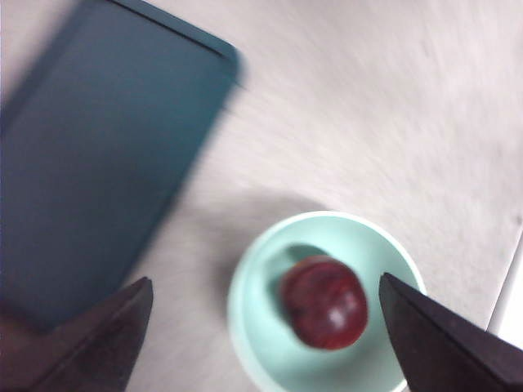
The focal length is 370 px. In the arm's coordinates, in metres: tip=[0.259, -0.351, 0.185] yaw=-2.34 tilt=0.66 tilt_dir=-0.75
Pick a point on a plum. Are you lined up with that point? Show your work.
Plum: at (322, 296)
Where the gripper would land if lowered vertically: (273, 299)
Offset right in the image ~ 0.030 m
Offset up in the image ~ 0.000 m
Image right, in the arm's axes = (cos(yaw), sin(yaw)) = (cos(-2.34), sin(-2.34)) = (-0.696, -0.718)
Image up, in the arm's axes = (-sin(yaw), cos(yaw)) = (0.718, -0.696)
Move = offset right * image right + offset up * image up = 0.030 * (-0.696, -0.718) + 0.000 * (0.718, -0.696) = (-0.021, -0.022) m
Target = tip + move = (0.259, -0.351) + (-0.021, -0.022) = (0.238, -0.373) m
Length of the move = sqrt((-0.021)**2 + (-0.022)**2) = 0.030 m
Lined up (within 0.02 m)? 0.030 >= 0.02, so no
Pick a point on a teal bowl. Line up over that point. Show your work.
Teal bowl: at (279, 363)
Where the gripper would land if lowered vertically: (273, 299)
Offset right in the image ~ 0.004 m
Offset up in the image ~ -0.041 m
Image right, in the arm's axes = (cos(yaw), sin(yaw)) = (cos(-2.34), sin(-2.34)) = (-0.696, -0.718)
Image up, in the arm's axes = (-sin(yaw), cos(yaw)) = (0.718, -0.696)
Move = offset right * image right + offset up * image up = 0.004 * (-0.696, -0.718) + (-0.041) * (0.718, -0.696) = (-0.032, 0.026) m
Target = tip + move = (0.259, -0.351) + (-0.032, 0.026) = (0.227, -0.325) m
Length of the move = sqrt((-0.032)**2 + 0.026**2) = 0.041 m
Lined up before the move (within 0.02 m)? 0.041 >= 0.02, so no
